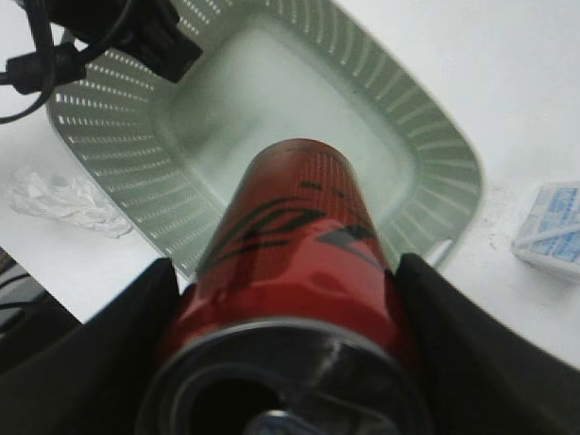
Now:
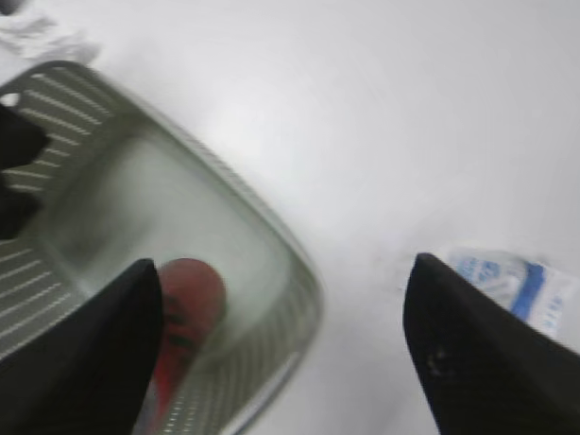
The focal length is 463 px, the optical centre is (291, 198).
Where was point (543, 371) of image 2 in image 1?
on the gripper
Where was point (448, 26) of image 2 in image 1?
out of view
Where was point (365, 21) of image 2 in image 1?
out of view
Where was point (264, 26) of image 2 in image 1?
out of view
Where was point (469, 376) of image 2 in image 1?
on the gripper
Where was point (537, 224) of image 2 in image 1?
out of view
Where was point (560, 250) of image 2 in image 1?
out of view
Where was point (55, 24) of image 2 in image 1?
out of view
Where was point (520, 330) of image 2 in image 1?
on the gripper
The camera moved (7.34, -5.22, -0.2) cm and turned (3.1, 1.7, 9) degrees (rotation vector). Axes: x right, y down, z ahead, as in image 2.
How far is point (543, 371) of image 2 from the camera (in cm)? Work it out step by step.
Match in image 1: it moves with the camera, so can't triangulate
Depth ≈ 7.1 cm
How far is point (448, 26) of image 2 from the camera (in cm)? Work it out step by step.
Match in image 1: out of view, so can't triangulate
Depth ≈ 37.5 cm
